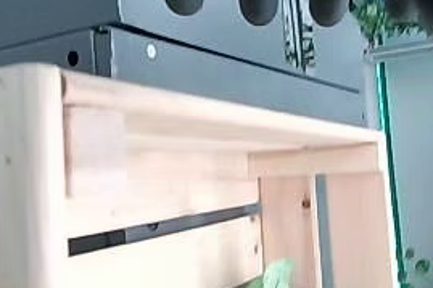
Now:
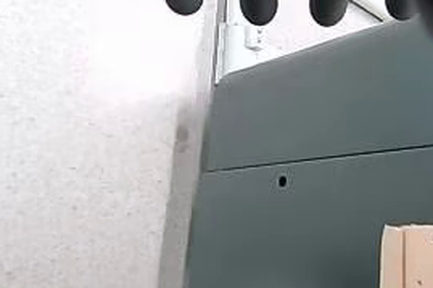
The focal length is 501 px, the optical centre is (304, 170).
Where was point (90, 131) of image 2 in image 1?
out of view
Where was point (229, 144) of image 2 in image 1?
out of view
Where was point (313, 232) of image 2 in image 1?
out of view
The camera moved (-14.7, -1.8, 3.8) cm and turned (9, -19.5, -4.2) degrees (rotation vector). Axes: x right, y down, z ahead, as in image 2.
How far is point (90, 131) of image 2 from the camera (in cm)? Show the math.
Match in image 1: out of view, so can't triangulate
Estimated depth ≈ 58.6 cm
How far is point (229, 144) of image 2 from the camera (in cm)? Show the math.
Match in image 1: out of view, so can't triangulate
Estimated depth ≈ 58.6 cm
